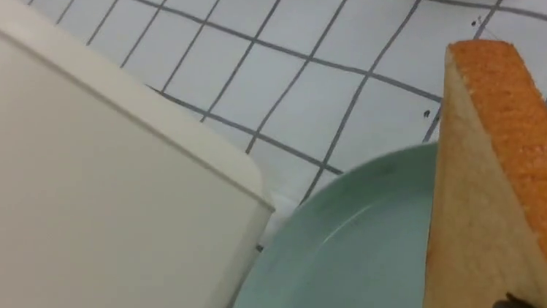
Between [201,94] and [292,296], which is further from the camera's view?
[201,94]

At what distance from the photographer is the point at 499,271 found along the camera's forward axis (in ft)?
0.384

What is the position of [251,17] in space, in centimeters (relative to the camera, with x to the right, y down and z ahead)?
(-1.2, -7.8, 38.3)

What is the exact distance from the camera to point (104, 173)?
19.9cm

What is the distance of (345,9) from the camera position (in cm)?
35.0

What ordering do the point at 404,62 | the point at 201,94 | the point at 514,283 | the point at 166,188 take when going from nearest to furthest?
1. the point at 514,283
2. the point at 166,188
3. the point at 404,62
4. the point at 201,94

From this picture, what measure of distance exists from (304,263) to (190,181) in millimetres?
74

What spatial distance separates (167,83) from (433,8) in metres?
0.160

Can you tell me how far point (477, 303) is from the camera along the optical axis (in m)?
0.138

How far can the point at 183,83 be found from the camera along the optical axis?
38.7 centimetres

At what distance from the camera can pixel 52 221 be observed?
0.191 m

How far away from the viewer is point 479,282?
0.439ft

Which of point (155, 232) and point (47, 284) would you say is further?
point (155, 232)

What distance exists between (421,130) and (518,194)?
0.636 feet

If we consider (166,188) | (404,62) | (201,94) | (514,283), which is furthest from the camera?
(201,94)

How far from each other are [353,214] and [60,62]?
139 millimetres

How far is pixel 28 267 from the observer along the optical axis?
19.0cm

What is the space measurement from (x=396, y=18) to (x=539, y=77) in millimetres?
81

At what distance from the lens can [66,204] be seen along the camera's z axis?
0.193 metres

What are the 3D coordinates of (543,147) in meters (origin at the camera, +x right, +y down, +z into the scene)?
(0.047, -0.001, 0.113)

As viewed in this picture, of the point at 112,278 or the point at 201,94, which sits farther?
the point at 201,94

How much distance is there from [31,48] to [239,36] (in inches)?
8.41

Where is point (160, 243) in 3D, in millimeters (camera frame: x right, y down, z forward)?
(-38, 30, 223)
